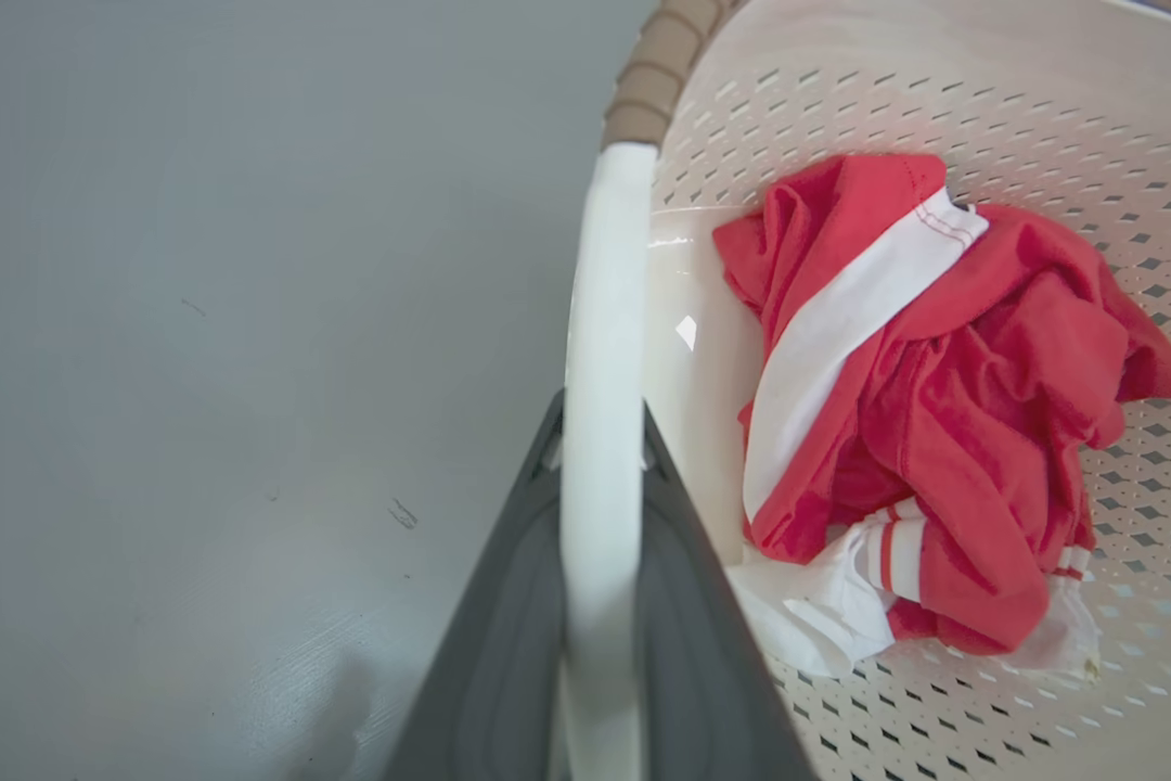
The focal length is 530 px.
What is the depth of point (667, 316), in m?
0.216
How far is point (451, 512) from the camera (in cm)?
22.6
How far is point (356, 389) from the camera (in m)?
0.222
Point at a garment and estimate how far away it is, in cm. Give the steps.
Pixel: (964, 348)
Opposite edges: (954, 207), (954, 645)
Size in the image = 645 − 207 = 438 px
Actual size ≈ 15.5 cm
Depth = focal length × actual size / size in the image = 530 × 15.5 / 438 = 18.8 cm
